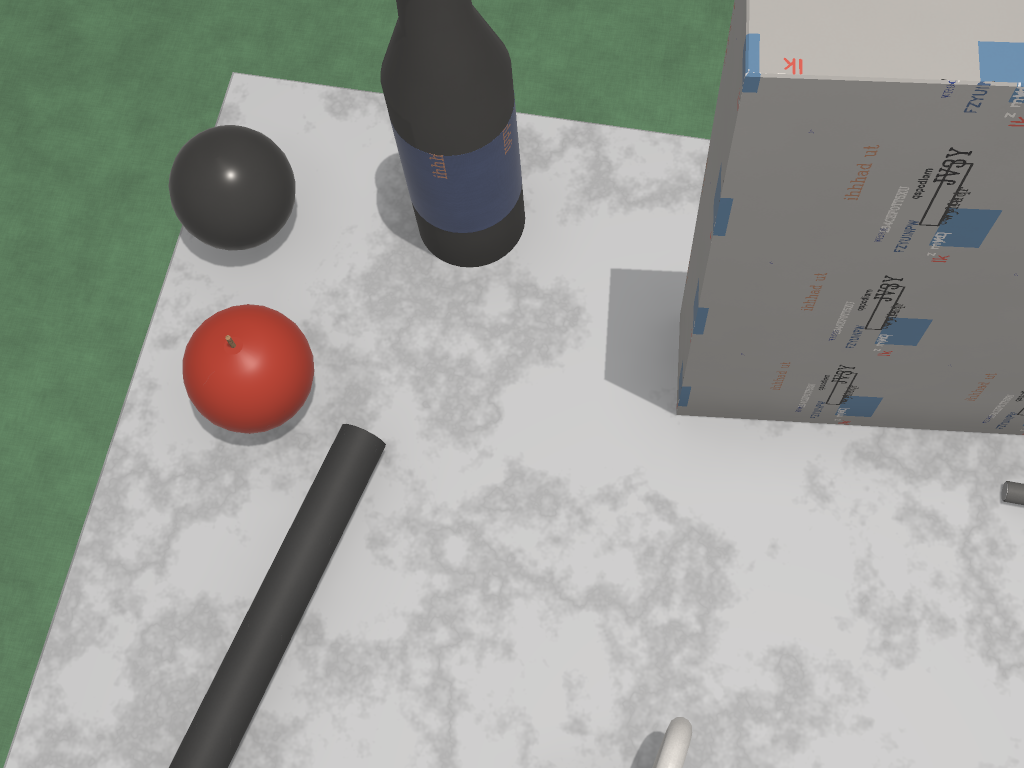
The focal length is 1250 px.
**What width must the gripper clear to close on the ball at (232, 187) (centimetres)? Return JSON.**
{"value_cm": 6.5}

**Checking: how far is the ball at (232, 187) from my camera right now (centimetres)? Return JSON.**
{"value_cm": 63.8}

